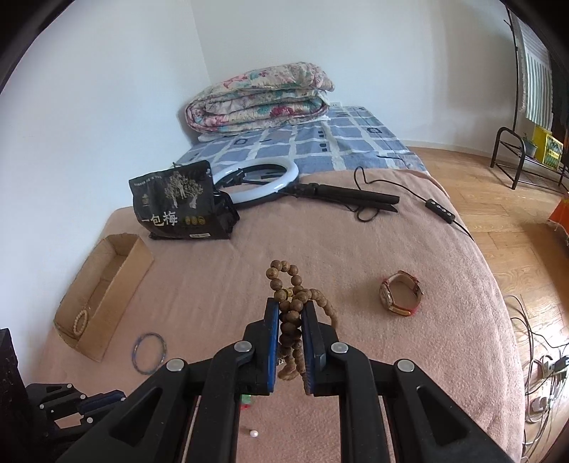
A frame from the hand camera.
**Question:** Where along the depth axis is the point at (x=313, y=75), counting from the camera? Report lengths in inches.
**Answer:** 29.3 in.

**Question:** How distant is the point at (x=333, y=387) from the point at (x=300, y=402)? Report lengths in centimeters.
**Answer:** 17.7 cm.

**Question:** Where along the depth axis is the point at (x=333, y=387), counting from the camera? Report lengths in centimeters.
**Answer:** 6.3 cm.

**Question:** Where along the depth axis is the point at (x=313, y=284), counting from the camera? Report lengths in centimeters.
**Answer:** 30.0 cm.

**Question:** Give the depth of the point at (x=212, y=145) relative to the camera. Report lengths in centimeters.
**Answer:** 95.3 cm.

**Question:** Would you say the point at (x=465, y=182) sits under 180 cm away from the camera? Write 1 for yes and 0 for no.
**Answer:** 1

